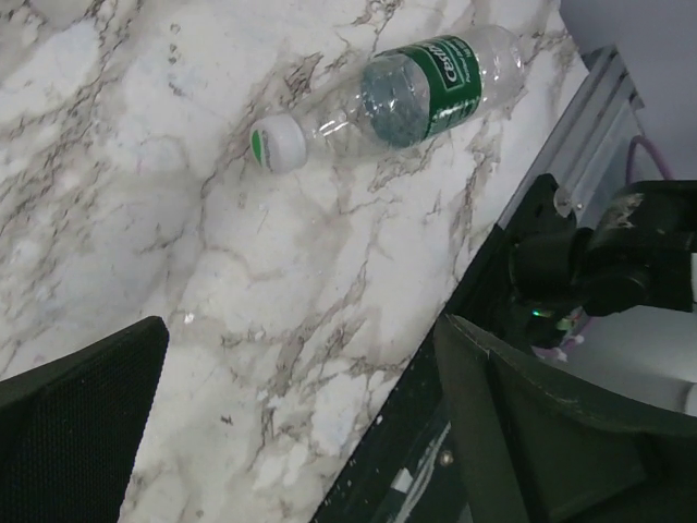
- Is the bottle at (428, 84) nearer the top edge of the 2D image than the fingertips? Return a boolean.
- true
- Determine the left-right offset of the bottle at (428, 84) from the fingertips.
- 76 mm right
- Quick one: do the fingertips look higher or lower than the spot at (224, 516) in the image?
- higher
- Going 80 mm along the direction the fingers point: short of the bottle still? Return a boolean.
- true
